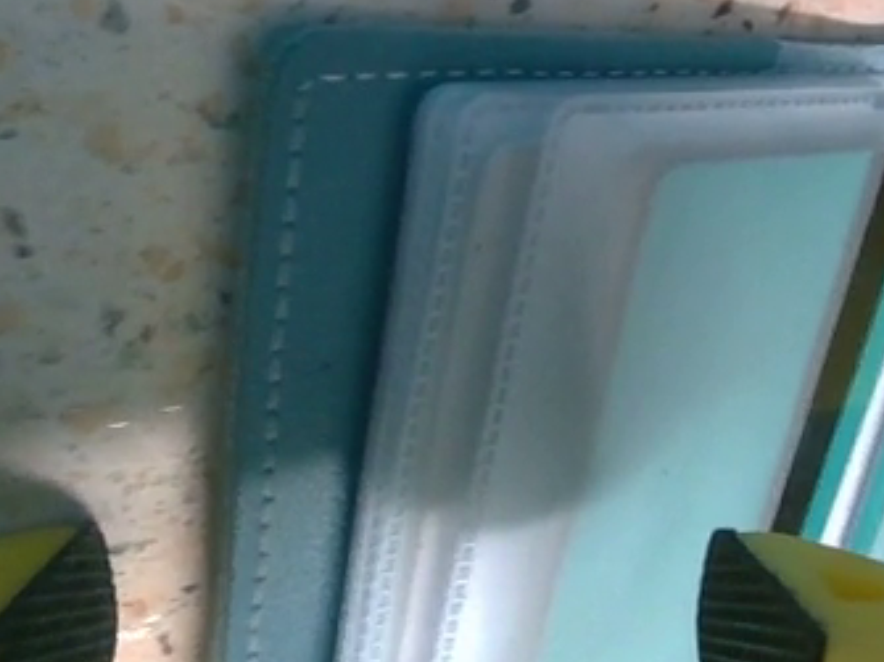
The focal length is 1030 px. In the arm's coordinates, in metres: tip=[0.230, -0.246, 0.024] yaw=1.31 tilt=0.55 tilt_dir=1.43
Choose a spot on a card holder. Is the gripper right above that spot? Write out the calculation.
Card holder: pixel (273, 447)
Where the gripper would land: (381, 553)
Offset right in the image ~ -0.008 m
Offset up in the image ~ 0.011 m
Image right, in the arm's axes = (cos(yaw), sin(yaw)) = (cos(1.31), sin(1.31)) = (0.258, 0.966)
Image up, in the arm's axes = (-sin(yaw), cos(yaw)) = (-0.966, 0.258)
Move = offset right * image right + offset up * image up = -0.008 * (0.258, 0.966) + 0.011 * (-0.966, 0.258) = (-0.013, -0.005) m
Target = tip + move = (0.230, -0.246) + (-0.013, -0.005) = (0.217, -0.251) m
Length of the move = sqrt((-0.013)**2 + (-0.005)**2) = 0.014 m
Lined up (within 0.02 m)? 0.014 < 0.02, so yes
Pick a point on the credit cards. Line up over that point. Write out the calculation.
Credit cards: pixel (708, 394)
Where the gripper would land: (381, 553)
Offset right in the image ~ 0.039 m
Offset up in the image ~ 0.006 m
Image right, in the arm's axes = (cos(yaw), sin(yaw)) = (cos(1.31), sin(1.31)) = (0.258, 0.966)
Image up, in the arm's axes = (-sin(yaw), cos(yaw)) = (-0.966, 0.258)
Move = offset right * image right + offset up * image up = 0.039 * (0.258, 0.966) + 0.006 * (-0.966, 0.258) = (0.004, 0.039) m
Target = tip + move = (0.230, -0.246) + (0.004, 0.039) = (0.234, -0.207) m
Length of the move = sqrt(0.004**2 + 0.039**2) = 0.039 m
Lined up to begin with (within 0.02 m)? 0.039 >= 0.02, so no
